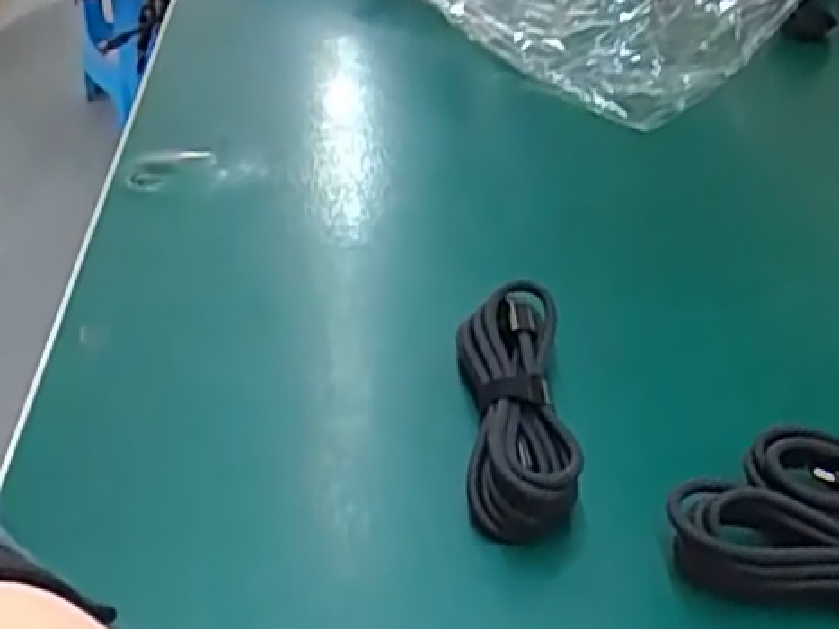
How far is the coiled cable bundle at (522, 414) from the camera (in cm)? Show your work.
Edges: (510, 281), (528, 542)
Real size ~ 9.0 cm
Size in the image = sqrt((528 - 510)**2 + (542 - 281)**2) = 262 px
Focal length ~ 1010 px
Depth = focal length * real size / size in the image = 1010 * 9.0 / 262 = 34.7 cm
